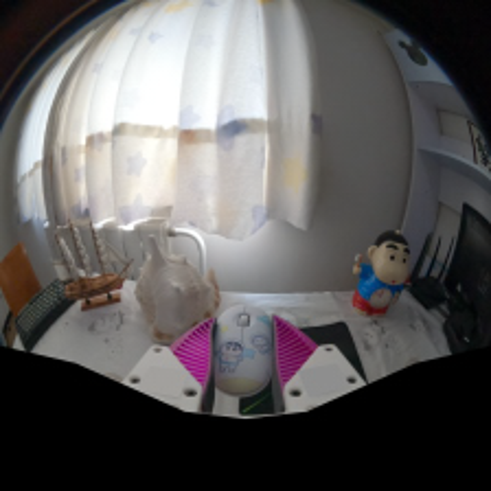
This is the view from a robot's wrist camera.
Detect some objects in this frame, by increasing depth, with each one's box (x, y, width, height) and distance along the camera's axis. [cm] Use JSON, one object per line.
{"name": "large conch shell", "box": [136, 237, 83, 107], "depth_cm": 30.5}
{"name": "wooden sailing ship model", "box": [55, 221, 77, 88], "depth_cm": 34.3}
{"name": "black mouse pad", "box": [239, 322, 127, 94], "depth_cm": 36.5}
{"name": "cartoon boy figurine", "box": [353, 230, 57, 86], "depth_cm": 37.3}

